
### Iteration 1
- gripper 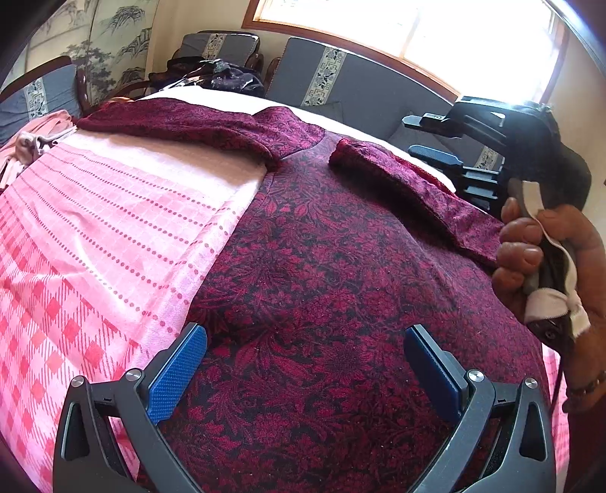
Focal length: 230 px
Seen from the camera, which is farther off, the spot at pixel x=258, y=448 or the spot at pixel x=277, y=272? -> the spot at pixel x=277, y=272
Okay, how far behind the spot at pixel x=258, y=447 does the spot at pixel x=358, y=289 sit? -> 7.3 cm

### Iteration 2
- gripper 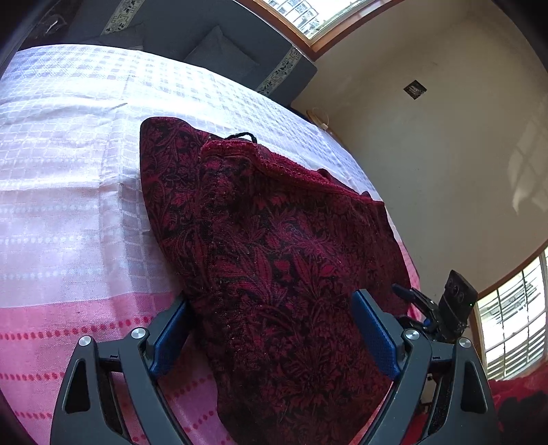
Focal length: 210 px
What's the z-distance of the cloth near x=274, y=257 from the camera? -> 10.9 cm
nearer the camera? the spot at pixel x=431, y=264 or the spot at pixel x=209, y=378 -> the spot at pixel x=209, y=378
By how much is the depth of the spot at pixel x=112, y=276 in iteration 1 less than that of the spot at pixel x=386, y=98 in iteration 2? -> 138.3 cm
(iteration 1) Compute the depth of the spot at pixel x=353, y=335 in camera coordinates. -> 12.3 cm

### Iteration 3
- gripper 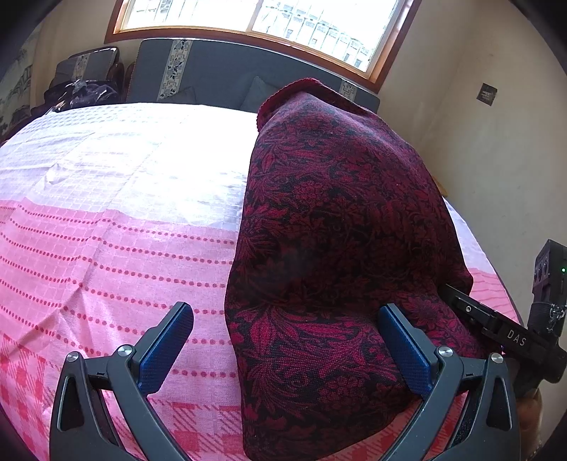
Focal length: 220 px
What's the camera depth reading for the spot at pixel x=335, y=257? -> 11.6 cm
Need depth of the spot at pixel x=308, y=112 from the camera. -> 16.0 cm

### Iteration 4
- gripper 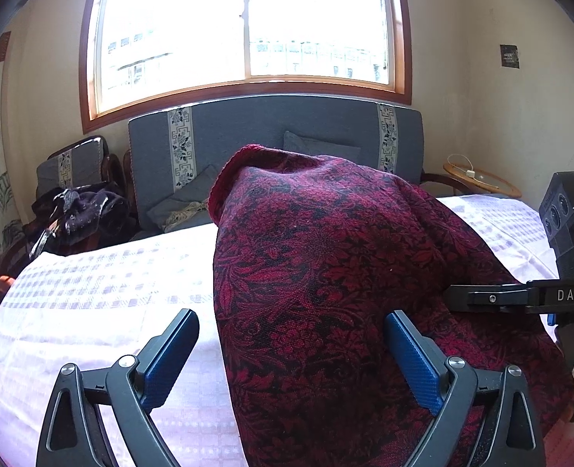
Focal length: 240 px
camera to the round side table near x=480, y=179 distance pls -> 95.6 cm
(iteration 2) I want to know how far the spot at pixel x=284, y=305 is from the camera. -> 9.8 cm
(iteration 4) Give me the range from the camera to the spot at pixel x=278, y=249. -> 11.9 cm
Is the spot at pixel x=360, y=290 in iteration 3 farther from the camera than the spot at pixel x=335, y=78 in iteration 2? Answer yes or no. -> no
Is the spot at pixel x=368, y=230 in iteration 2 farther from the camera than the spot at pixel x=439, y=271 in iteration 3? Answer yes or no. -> yes
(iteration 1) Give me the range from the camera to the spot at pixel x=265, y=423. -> 8.3 cm
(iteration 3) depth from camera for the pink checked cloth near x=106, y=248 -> 12.9 cm
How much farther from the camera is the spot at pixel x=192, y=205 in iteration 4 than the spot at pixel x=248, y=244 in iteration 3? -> 83.2 cm
